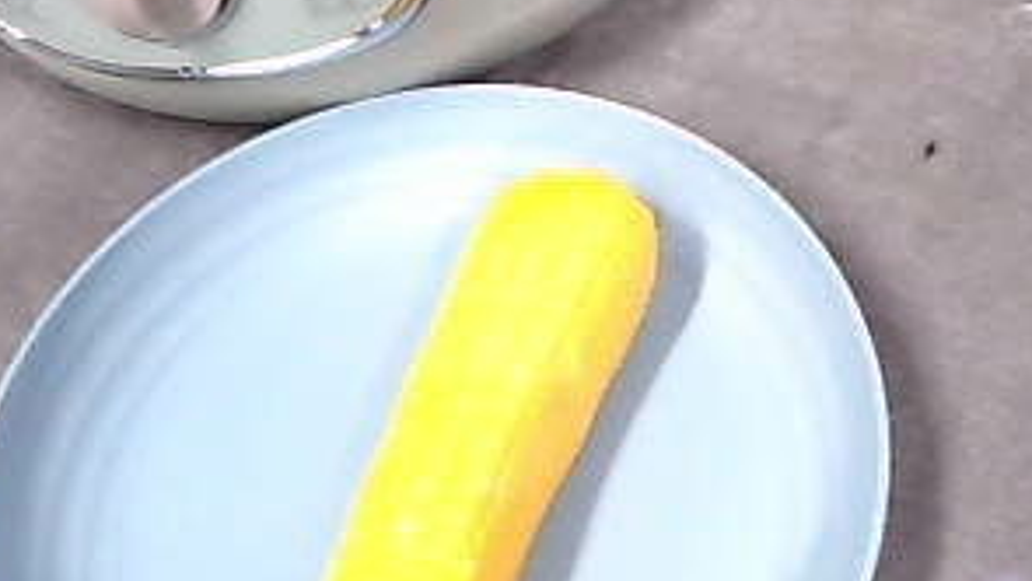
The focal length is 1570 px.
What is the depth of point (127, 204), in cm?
41.7
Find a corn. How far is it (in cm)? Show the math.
Location: (488, 442)
Opposite edges: (390, 415), (559, 492)
Span in the image = sqrt((559 - 390)^2 + (492 - 415)^2) = 186 px
True span ≈ 3.8 cm
Distance = focal length * true span / span in the image = 1570 * 3.8 / 186 = 32.1 cm
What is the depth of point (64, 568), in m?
0.350
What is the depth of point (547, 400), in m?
0.323
